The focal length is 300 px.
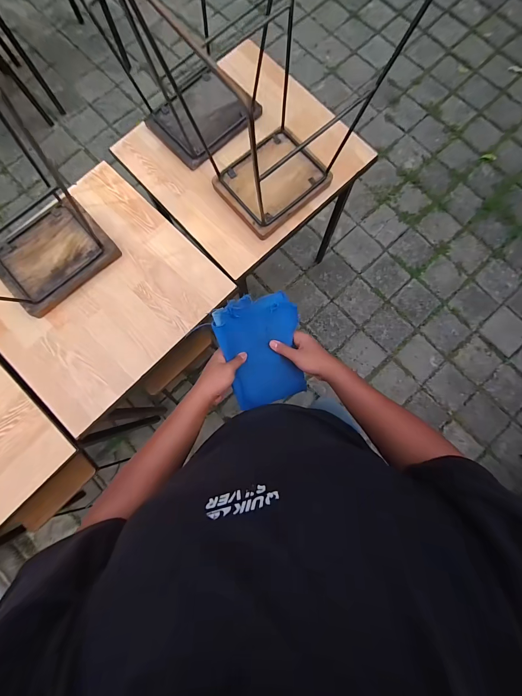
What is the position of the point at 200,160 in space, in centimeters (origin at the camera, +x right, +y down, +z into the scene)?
(-18.8, -58.0, 92.3)

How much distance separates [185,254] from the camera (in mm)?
886

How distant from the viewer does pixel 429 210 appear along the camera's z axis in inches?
68.55

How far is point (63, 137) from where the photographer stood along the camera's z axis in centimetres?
186.7

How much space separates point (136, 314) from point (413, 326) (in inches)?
55.32

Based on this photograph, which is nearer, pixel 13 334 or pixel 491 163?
pixel 13 334

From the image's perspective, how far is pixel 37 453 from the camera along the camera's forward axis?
802mm

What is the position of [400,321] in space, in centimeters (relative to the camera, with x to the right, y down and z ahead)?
(75.9, -14.3, 162.7)

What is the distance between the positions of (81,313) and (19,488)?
1.629 feet

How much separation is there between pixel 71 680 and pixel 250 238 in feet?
2.908

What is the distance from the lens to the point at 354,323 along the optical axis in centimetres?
164.7

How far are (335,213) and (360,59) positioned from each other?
5.428 ft

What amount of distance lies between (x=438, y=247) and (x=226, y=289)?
1.462 meters

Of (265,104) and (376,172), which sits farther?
(376,172)

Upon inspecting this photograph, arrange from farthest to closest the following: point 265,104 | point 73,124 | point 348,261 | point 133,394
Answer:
point 73,124
point 348,261
point 133,394
point 265,104

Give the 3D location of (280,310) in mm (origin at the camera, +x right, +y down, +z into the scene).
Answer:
(37, -71, 563)

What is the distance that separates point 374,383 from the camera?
159.7cm

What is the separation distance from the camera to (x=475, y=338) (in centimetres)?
162.5

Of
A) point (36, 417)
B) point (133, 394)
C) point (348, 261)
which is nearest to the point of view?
point (36, 417)

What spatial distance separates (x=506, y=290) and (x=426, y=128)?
3.663ft

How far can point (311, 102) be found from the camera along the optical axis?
36.88 inches

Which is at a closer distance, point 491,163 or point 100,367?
point 100,367

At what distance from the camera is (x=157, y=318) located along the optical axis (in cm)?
86.1
